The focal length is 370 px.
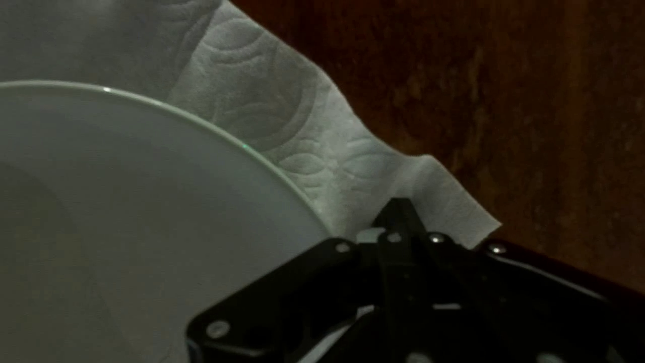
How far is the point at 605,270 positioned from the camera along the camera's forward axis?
0.18 meters

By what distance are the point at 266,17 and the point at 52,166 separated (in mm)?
108

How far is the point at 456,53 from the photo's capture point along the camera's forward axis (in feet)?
0.47

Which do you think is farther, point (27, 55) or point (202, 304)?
point (202, 304)

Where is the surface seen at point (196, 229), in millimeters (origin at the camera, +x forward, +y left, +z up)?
(167, 58, -21)

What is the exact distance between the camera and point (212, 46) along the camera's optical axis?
0.462 ft

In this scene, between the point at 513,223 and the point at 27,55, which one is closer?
the point at 27,55

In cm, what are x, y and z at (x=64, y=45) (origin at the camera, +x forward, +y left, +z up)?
(13.9, 9.8, 5.2)

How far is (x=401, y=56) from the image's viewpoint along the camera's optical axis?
144mm

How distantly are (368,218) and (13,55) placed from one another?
151 mm

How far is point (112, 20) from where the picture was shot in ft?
0.45

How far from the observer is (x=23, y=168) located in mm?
153

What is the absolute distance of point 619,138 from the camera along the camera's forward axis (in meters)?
0.16

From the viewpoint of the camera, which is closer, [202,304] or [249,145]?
[249,145]

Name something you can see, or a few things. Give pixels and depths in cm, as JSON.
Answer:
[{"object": "white embossed paper towel", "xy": [281, 96], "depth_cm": 14.7}]

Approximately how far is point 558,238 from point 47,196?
0.23m

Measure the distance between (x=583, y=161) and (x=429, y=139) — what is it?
6.9 centimetres

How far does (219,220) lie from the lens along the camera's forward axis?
16.4 centimetres
